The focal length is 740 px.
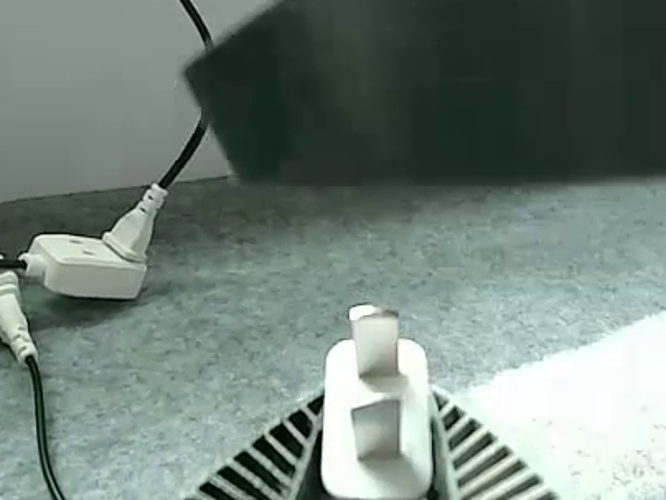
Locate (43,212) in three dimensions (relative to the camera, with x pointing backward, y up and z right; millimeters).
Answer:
(-448, 21, -167)

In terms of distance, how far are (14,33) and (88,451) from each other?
0.253m

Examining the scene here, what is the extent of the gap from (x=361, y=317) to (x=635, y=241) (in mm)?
448

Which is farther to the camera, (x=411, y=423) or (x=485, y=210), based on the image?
(x=485, y=210)

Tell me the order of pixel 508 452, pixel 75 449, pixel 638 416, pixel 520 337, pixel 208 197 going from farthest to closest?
pixel 208 197 > pixel 520 337 > pixel 638 416 > pixel 75 449 > pixel 508 452

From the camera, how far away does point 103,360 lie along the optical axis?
13.27 inches

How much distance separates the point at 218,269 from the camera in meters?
0.418

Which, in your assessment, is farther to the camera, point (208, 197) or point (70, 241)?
point (208, 197)

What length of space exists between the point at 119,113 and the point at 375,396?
401mm

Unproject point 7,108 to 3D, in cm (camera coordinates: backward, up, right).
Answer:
(-44.2, 8.0, -18.3)

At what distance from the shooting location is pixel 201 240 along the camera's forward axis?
446 millimetres

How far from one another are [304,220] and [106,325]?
0.162 m

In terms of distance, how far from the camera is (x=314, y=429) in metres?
0.116

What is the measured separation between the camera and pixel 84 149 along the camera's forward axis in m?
0.475

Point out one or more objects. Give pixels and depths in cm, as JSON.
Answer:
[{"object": "held two-prong plug", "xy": [375, 449], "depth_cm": 11.0}]

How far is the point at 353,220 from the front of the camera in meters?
0.492

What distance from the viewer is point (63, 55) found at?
447mm

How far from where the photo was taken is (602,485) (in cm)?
29.4
